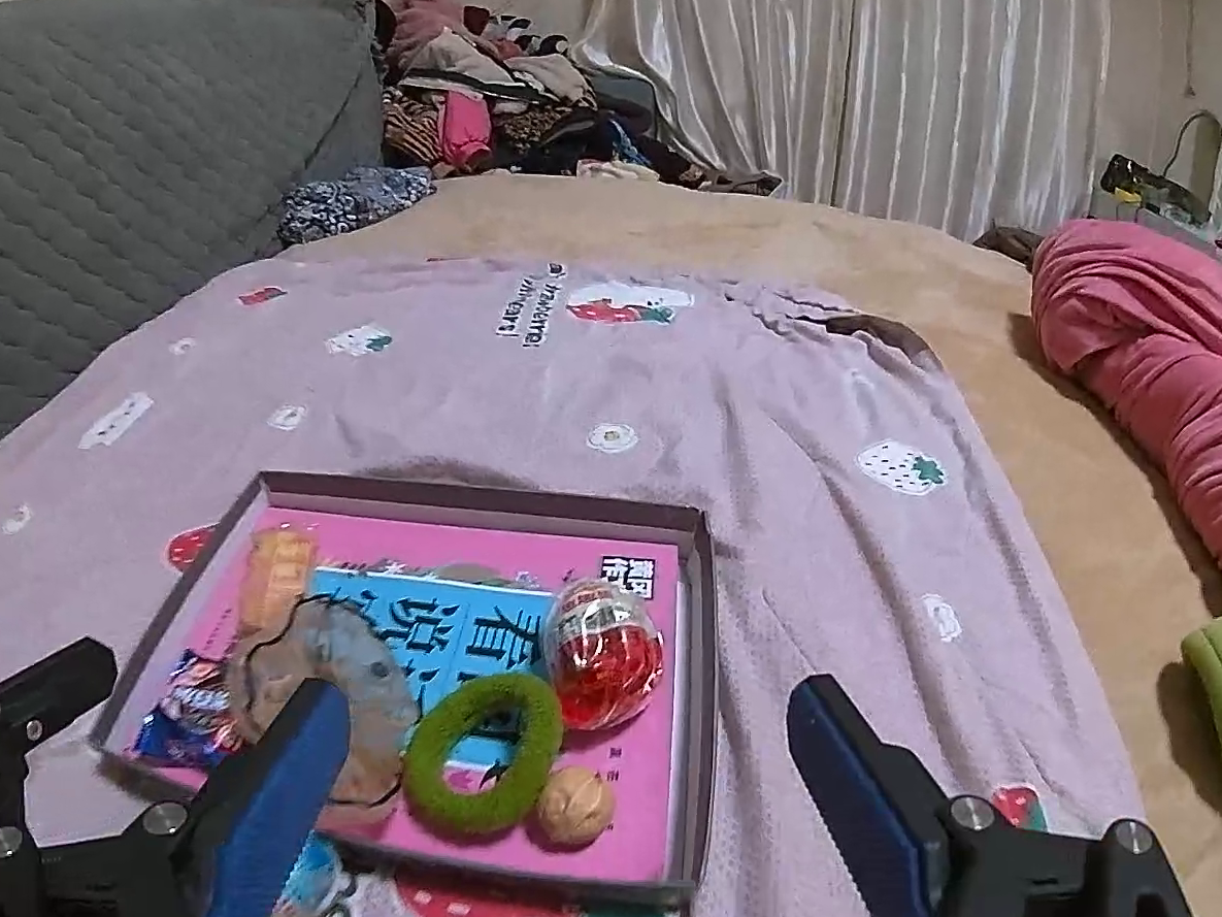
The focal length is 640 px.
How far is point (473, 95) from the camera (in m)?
1.49
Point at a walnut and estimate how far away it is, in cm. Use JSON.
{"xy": [574, 807], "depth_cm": 23.9}
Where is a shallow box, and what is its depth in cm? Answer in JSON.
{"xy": [697, 617], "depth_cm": 34.2}
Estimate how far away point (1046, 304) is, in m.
0.62
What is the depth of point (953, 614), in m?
0.34
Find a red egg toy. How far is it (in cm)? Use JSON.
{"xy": [606, 652], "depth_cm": 28.2}
